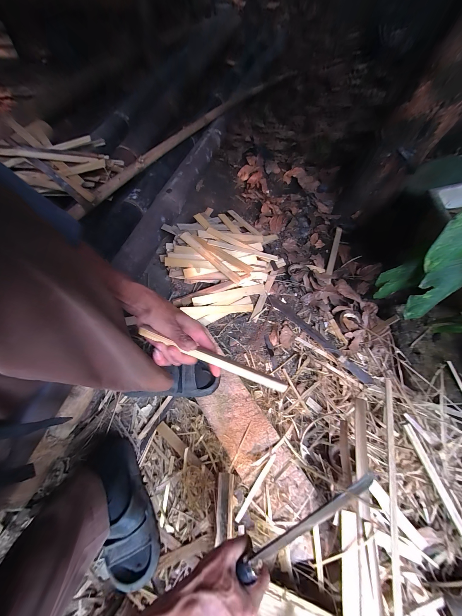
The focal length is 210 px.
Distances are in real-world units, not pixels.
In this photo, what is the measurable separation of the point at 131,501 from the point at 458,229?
0.86 m

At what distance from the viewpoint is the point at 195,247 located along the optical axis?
0.64 meters

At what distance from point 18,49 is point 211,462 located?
2.87m

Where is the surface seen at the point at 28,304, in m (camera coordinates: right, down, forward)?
(-0.150, -0.002, 0.153)

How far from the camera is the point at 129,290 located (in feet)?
1.07

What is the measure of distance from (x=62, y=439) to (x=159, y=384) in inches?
13.18

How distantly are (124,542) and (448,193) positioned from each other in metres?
1.21

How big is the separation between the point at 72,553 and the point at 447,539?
73.3 centimetres

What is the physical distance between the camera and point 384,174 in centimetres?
74.2

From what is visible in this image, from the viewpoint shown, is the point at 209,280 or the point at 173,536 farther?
the point at 209,280

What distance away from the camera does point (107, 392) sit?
0.56 m

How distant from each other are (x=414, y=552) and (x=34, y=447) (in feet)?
2.68

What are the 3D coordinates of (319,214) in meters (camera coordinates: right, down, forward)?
(0.396, -0.417, 0.922)

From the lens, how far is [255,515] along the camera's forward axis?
416 mm

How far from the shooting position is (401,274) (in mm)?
555

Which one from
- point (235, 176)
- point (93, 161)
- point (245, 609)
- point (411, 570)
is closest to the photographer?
point (245, 609)

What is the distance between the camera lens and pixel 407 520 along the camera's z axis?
0.44m

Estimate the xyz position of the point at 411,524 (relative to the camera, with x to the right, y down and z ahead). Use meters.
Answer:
(0.387, 0.464, 0.444)

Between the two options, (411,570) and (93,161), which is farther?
(93,161)

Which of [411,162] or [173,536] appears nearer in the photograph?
[173,536]

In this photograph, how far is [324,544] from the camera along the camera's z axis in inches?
15.66

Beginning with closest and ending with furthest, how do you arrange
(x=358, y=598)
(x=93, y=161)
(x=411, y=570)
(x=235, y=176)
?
(x=358, y=598) → (x=411, y=570) → (x=93, y=161) → (x=235, y=176)

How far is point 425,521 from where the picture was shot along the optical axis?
45.9cm
